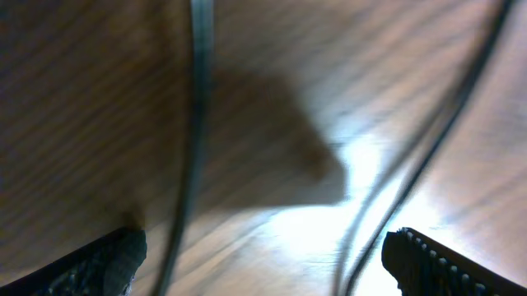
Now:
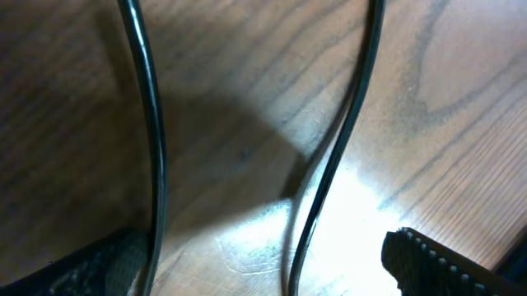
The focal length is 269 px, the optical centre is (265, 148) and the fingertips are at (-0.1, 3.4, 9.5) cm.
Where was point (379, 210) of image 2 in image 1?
[439, 227]
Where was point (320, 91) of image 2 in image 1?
[415, 96]
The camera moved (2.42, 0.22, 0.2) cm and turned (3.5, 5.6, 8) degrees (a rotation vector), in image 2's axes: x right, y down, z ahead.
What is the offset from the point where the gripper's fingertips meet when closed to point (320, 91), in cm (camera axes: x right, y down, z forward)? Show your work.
Match in image 1: (415, 96)
Lens distortion: small
With the camera's turn undone = (415, 96) rotated by (-3.5, -5.6, -8) degrees = (374, 97)
Shift in x = 374 - 320 = 54 px
Pixels from centre = 374 - 265 = 109 px
Depth = (focal length * move right - pixels from centre * move ahead) / shift = (269 * 2.42 - 109 * 0.2) / 54 = (650.98 - 21.8) / 54 = 629.18 / 54 = 11.7 cm
Right of the camera = (x - centre x) * depth / focal length = (320 - 265) * 11.7 / 269 = 2.4 cm
Down from the camera = (y - centre y) * depth / focal length = (91 - 148) * 11.7 / 269 = -2.5 cm
Offset = (right, down, depth) - fingertips = (2.4, -2.5, 11.7) - (-0.1, 3.4, 9.5) = (2.5, -5.9, 2.2) cm
Between the fingers? no
